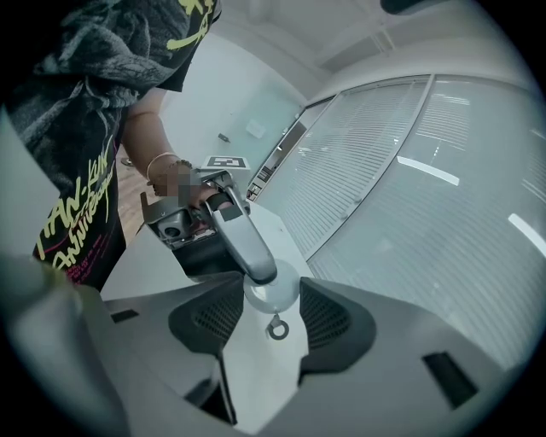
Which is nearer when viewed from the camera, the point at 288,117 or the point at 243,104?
the point at 243,104

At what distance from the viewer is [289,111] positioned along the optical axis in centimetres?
187.3

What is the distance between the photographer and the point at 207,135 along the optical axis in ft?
5.875

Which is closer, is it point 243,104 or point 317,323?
point 317,323

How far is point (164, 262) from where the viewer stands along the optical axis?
7.29 inches

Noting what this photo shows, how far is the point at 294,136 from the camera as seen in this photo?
2.082 m

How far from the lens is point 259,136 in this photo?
1.986 m

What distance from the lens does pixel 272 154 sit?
2.183 metres

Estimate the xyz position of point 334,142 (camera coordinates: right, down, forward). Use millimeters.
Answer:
(474, -554, 832)

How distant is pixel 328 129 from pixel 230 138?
1610 millimetres

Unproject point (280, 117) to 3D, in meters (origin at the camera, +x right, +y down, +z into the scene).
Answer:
(0.141, -1.722, 1.897)

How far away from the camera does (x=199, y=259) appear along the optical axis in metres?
0.139

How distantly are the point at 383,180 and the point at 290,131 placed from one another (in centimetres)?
210.6

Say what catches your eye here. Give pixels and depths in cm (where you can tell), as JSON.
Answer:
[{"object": "round white tape measure", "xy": [270, 288], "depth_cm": 9.6}, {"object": "small ring", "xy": [276, 327]}]

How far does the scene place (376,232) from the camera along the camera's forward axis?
0.399 metres

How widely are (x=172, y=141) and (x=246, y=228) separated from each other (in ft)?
8.550

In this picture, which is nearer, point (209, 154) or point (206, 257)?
point (206, 257)

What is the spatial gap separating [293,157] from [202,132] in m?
1.641
